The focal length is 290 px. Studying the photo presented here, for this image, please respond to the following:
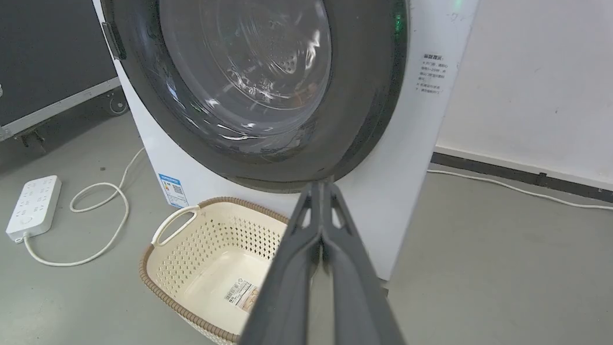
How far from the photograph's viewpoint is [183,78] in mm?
518

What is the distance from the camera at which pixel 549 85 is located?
730 millimetres

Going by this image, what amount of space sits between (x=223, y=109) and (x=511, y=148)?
2.802 feet

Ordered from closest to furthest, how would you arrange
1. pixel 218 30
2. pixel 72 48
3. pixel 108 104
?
pixel 218 30
pixel 72 48
pixel 108 104

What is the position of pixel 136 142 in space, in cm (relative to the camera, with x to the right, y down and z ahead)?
(-66.5, -11.7, 112.0)

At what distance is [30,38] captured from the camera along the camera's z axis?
2.891 ft

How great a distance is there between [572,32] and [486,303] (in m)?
0.68

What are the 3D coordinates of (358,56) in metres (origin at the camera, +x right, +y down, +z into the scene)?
(0.061, -0.136, 0.334)

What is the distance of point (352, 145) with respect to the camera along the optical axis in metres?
0.39

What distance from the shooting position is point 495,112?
82.3 cm

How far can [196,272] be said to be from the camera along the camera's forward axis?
0.64 meters

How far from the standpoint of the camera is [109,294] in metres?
0.62

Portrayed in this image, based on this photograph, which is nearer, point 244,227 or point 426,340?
point 426,340

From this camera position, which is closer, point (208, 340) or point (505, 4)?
point (208, 340)

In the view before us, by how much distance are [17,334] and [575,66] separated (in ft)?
4.62

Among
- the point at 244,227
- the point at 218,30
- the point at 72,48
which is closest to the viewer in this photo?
the point at 218,30

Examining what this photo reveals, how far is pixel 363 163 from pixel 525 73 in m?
0.63

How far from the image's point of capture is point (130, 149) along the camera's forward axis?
1082 mm

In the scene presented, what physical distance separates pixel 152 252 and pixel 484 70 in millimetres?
929

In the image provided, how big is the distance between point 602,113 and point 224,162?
0.98 metres

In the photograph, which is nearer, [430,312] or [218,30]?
[218,30]

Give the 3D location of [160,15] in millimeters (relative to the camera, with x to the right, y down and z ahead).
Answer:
(-238, -256, 464)

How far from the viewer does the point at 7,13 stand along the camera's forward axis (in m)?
0.81
